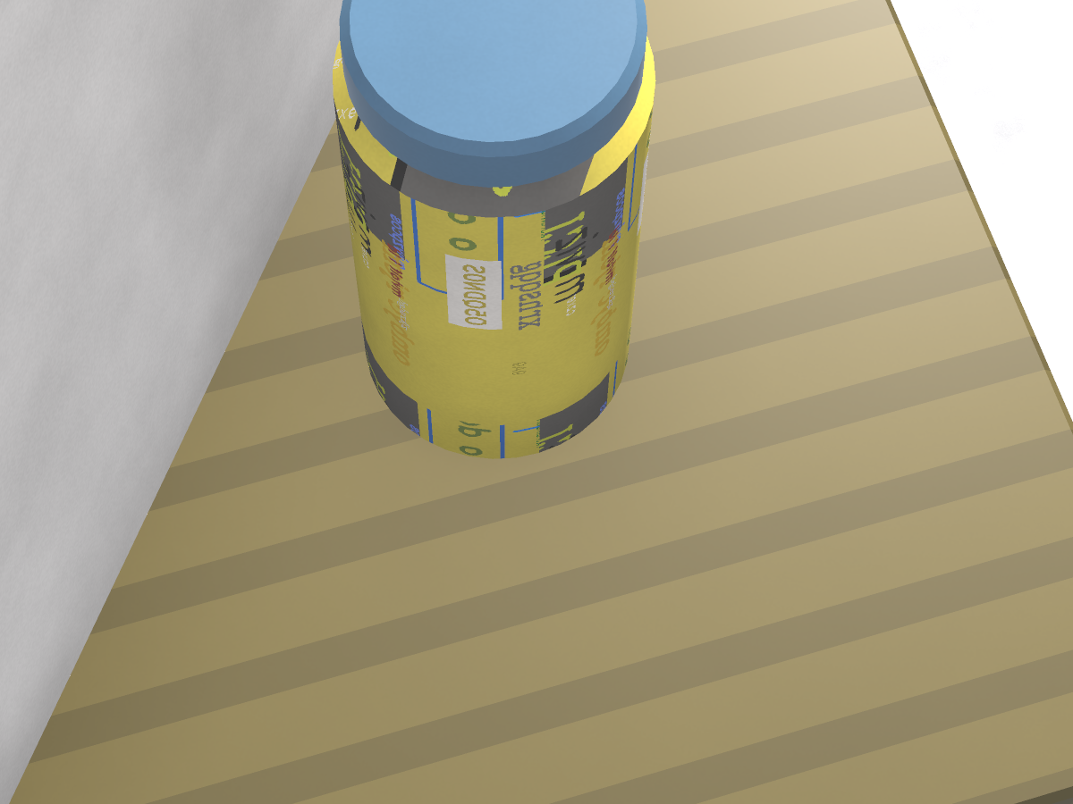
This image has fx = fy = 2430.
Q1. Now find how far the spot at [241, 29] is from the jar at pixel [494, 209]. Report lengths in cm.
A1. Roughly 8.6 centimetres.

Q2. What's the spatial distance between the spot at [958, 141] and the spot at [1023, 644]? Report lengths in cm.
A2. ~104.6 centimetres

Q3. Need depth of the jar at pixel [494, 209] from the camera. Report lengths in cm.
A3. I'd estimate 45.5 centimetres.

